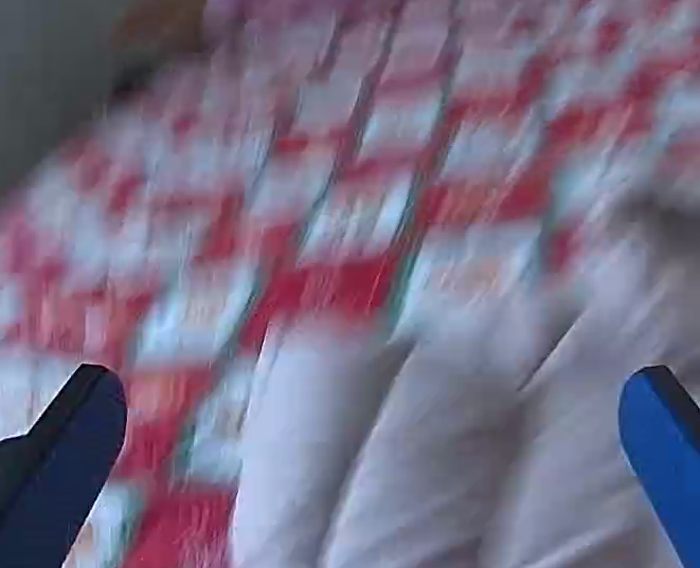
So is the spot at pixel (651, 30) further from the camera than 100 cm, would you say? nope
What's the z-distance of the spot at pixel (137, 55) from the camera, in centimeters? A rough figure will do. around 153 cm
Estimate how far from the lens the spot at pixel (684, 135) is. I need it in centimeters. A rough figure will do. around 44 cm
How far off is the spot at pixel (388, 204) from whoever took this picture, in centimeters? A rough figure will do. around 48 cm
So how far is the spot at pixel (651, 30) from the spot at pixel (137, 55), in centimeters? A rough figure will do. around 130 cm
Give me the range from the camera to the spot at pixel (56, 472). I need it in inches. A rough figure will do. around 3 in
